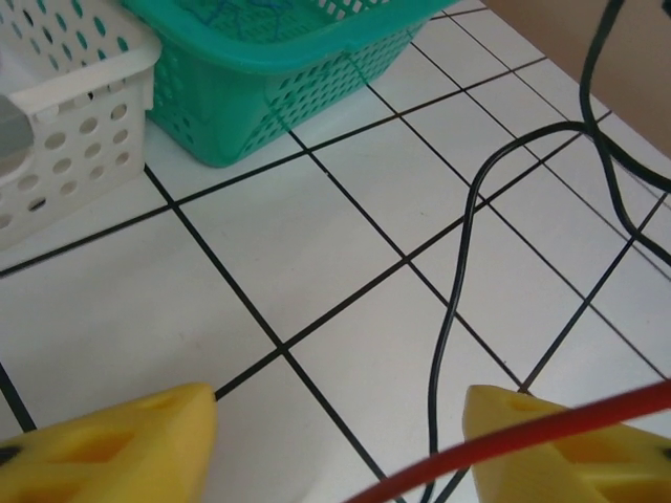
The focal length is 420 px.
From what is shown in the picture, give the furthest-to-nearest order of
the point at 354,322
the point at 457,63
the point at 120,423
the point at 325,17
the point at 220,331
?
the point at 457,63, the point at 325,17, the point at 354,322, the point at 220,331, the point at 120,423

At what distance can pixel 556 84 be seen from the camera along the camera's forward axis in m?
0.467

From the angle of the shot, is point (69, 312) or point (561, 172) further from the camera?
point (561, 172)

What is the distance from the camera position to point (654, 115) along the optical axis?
0.503 meters

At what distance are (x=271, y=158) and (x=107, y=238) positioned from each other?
4.33 inches

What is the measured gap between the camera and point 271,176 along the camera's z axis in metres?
0.260

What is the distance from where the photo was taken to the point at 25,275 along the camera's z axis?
7.27 inches

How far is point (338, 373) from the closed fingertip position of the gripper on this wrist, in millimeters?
116

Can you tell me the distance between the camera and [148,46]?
0.164 m

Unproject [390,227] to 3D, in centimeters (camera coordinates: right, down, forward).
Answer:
(3.7, -1.7, 27.0)

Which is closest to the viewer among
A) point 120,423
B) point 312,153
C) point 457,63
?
point 120,423

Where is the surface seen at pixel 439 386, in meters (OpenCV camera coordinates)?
(0.057, 0.070, 0.220)

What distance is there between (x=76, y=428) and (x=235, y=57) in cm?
12.4

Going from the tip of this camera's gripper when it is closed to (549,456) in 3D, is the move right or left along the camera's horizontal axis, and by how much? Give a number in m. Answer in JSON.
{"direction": "right", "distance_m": 0.032}

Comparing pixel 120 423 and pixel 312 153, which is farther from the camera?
pixel 312 153

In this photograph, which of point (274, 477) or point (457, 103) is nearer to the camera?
point (274, 477)

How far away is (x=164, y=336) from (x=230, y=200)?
8.8cm

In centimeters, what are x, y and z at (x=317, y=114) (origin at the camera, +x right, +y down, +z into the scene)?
(-1.2, -10.3, 30.6)

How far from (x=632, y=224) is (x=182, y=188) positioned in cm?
35.8

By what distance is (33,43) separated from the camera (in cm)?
22.5

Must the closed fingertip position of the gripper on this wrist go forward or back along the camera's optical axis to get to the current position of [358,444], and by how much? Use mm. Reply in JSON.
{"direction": "forward", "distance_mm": 98}

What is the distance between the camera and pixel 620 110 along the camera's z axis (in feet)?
1.712

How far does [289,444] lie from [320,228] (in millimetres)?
121

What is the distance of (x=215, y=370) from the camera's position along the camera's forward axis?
18.9 cm

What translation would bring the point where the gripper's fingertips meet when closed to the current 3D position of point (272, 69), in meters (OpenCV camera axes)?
(-0.024, -0.102, 0.059)

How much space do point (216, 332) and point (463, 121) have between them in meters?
0.285

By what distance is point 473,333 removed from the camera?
0.246 metres
